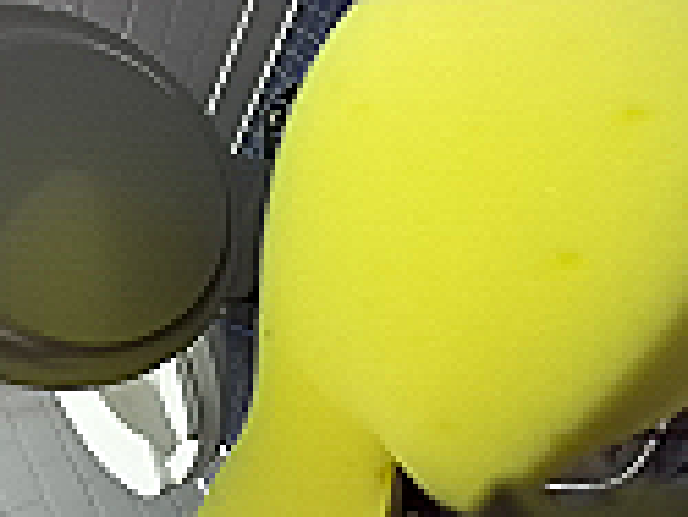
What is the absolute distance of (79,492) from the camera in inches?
43.26

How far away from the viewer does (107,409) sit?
0.84 metres

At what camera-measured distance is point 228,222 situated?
0.710 feet

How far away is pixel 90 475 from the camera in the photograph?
112.5cm

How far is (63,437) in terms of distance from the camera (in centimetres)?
116.8

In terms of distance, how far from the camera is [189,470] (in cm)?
69.8
